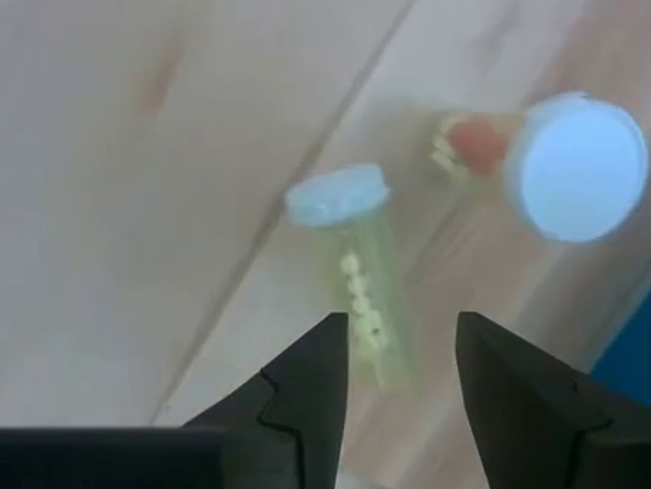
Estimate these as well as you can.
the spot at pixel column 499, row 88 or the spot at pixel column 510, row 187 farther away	The spot at pixel column 499, row 88.
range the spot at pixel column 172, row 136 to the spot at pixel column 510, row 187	9.1 cm.
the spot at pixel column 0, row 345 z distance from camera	14.2 cm.
